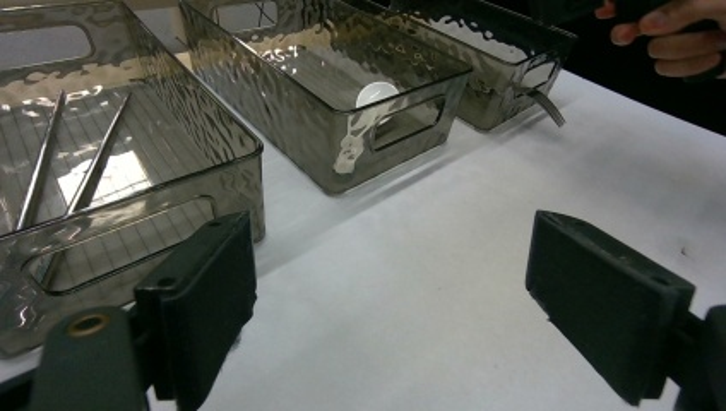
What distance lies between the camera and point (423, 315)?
229 millimetres

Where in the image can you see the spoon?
[377, 95]

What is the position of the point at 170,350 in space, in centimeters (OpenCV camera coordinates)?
(-3.3, 2.5, 6.3)

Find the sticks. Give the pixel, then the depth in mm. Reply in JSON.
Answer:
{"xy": [95, 161], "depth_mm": 284}

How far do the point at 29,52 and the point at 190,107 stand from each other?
6.58 inches

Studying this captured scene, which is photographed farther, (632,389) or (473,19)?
(473,19)

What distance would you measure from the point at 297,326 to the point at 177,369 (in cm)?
15.5

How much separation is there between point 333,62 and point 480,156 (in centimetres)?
22.0

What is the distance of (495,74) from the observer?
354mm

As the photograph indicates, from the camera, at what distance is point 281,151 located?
0.325 m

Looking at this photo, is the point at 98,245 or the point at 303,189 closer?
the point at 98,245

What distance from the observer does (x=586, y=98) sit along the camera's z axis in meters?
0.495

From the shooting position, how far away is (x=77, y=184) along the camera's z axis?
267mm

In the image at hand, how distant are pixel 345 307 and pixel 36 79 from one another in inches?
13.56

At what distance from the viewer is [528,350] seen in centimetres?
22.1

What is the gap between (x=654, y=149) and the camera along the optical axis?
1.373 ft

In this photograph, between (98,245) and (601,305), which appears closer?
(601,305)

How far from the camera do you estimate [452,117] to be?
1.133 feet

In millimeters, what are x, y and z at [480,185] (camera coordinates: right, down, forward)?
(104, -18, 329)
